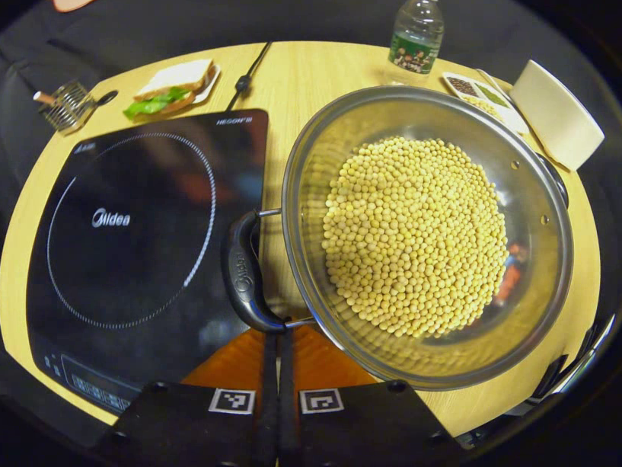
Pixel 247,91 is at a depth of 261 millimeters.
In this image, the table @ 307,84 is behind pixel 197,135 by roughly 89 millimeters.
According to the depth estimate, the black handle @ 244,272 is 121 millimeters from the camera.
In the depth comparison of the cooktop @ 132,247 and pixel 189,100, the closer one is the cooktop @ 132,247.
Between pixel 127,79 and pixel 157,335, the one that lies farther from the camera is pixel 127,79.
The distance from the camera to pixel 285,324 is 121 millimeters.
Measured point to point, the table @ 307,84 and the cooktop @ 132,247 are 307 millimeters apart.
